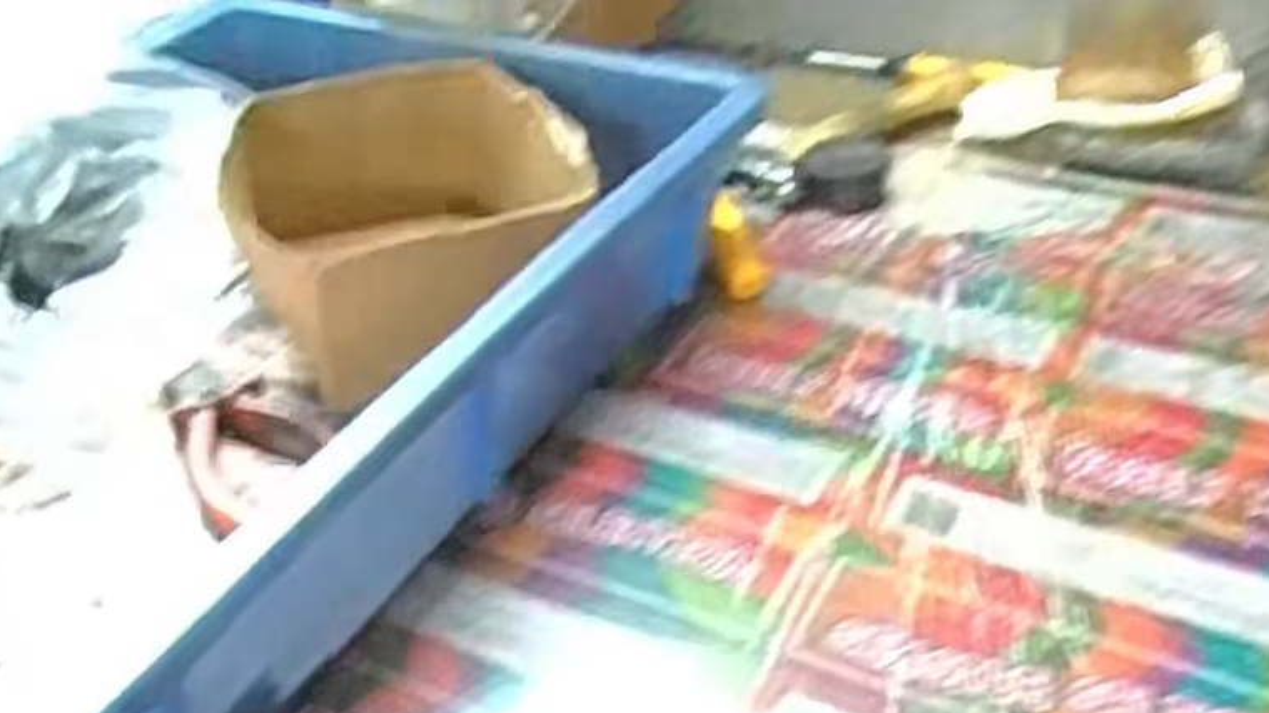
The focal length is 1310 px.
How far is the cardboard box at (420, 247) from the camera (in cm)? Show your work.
Endpoints: (298, 362), (581, 124)
Real size ≈ 15.3 cm
Apparent size = √((581 - 298)² + (362 - 124)²) = 370 px
Distance from the camera = focal length · real size / apparent size = 1310 · 15.3 / 370 = 54.2 cm
